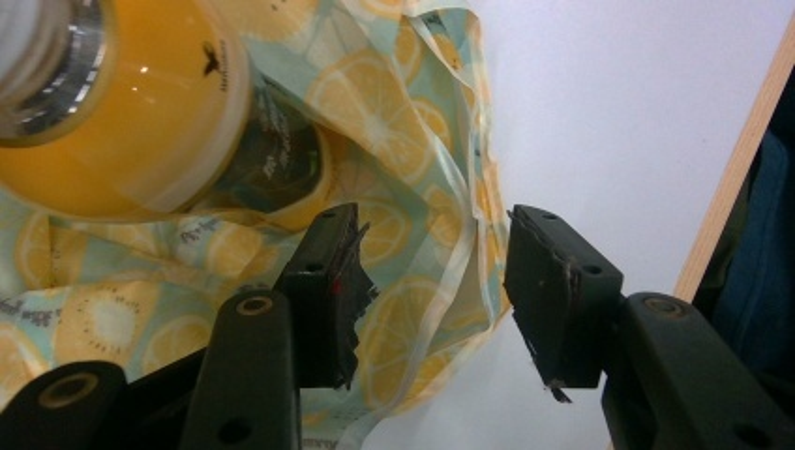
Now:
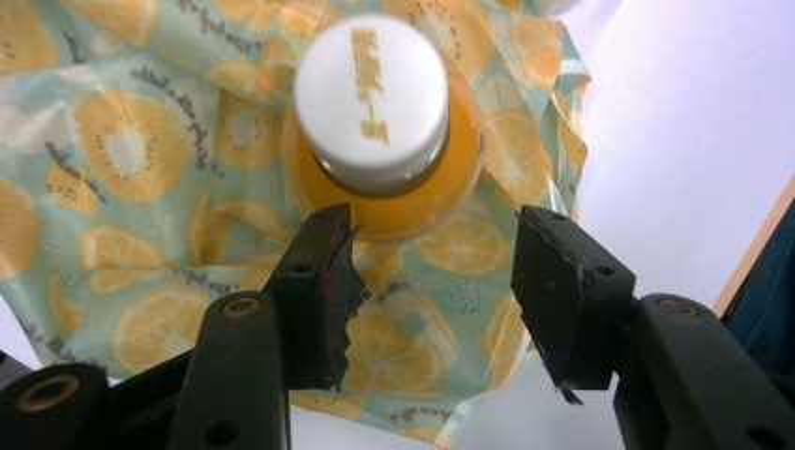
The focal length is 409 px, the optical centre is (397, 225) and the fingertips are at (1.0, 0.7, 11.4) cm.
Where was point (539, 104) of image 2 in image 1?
[385, 38]
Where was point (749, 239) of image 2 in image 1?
[708, 196]
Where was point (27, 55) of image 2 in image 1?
out of view
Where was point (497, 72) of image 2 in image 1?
[332, 8]
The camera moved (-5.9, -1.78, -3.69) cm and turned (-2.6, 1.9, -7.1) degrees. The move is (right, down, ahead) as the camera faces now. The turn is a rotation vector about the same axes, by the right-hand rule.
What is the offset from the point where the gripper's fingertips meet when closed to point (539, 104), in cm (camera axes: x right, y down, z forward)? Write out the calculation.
Same point in image 1: (385, 38)
Lens distortion: small
Without the rotation = (385, 38) rotated by (2.6, -1.9, 7.1) degrees = (396, 14)
Parallax in x = 396 - 539 = -143 px
Pixels from centre = 396 - 397 = -1 px
Depth = (focal length * move right - pixels from centre * move ahead) / parallax = (409 * (-5.9) - (-1) * (-3.69)) / (-143) = (-2413.1 - 3.69) / (-143) = -2416.79 / (-143) = 16.9 cm
Right of the camera = (x - centre x) * depth / focal length = (539 - 397) * 16.9 / 409 = 5.9 cm
Down from the camera = (y - centre y) * depth / focal length = (104 - 225) * 16.9 / 409 = -5.0 cm
Offset = (right, down, depth) - fingertips = (5.9, -5.0, 16.9) - (1.0, 0.7, 11.4) = (4.9, -5.7, 5.5) cm
Between the fingers? no
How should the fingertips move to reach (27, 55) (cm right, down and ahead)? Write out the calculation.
Same point in image 1: out of view, so can't triangulate
Depth ≈ 15.6 cm
Right of the camera ≈ -14.3 cm
Down from the camera ≈ -6.6 cm
Offset = (right, down, depth) - fingertips = (-14.3, -6.6, 15.6) - (1.0, 0.7, 11.4) = (-15.3, -7.3, 4.2) cm
Between the fingers? no
